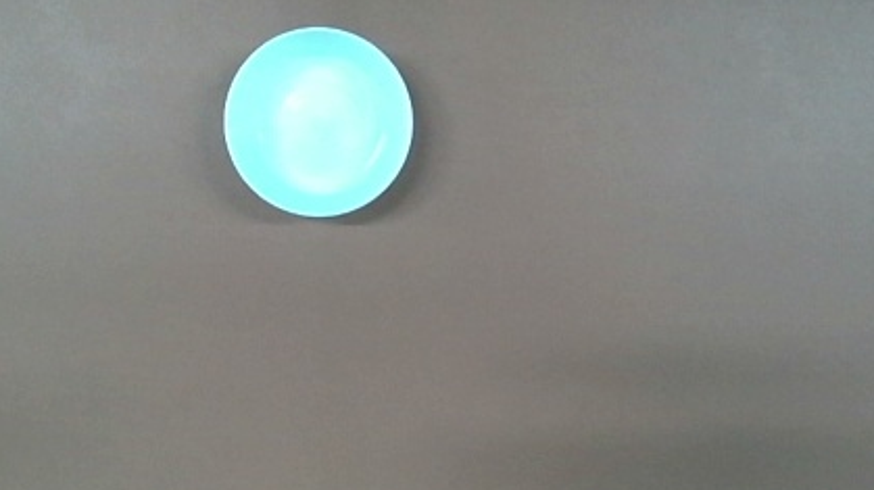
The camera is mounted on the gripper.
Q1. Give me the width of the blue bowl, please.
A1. roughly 4.9 inches

